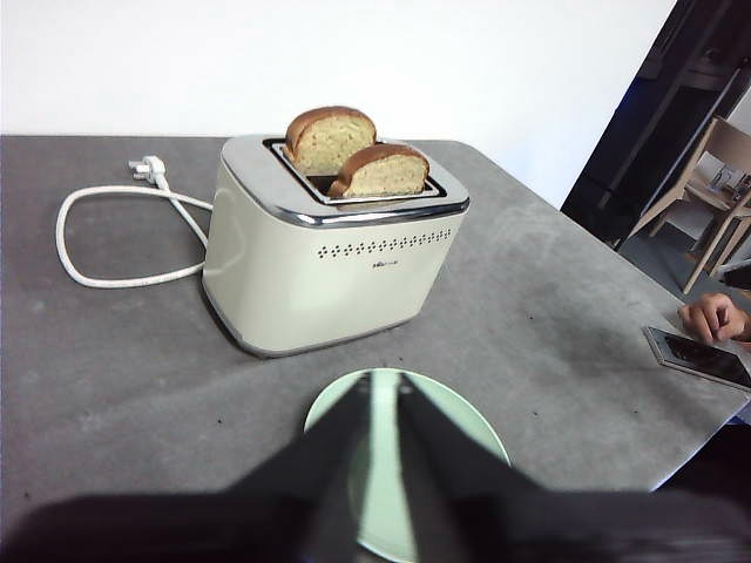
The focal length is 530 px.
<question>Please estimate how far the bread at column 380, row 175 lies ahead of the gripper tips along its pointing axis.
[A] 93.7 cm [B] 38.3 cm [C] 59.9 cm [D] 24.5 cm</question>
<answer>B</answer>
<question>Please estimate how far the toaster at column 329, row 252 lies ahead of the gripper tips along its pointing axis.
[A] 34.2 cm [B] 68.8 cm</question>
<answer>A</answer>
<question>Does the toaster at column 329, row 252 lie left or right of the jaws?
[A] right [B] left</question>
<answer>B</answer>
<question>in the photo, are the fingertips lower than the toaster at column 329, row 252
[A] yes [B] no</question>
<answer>A</answer>
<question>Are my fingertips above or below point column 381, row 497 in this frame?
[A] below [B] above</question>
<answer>B</answer>
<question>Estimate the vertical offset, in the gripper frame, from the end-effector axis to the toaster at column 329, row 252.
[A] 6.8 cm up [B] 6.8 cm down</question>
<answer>B</answer>
